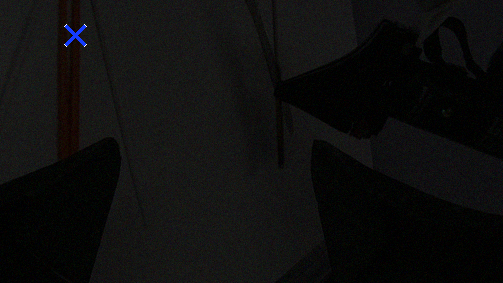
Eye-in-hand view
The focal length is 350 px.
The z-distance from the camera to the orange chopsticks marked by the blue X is 26.0 centimetres.
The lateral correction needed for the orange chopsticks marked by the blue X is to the left.
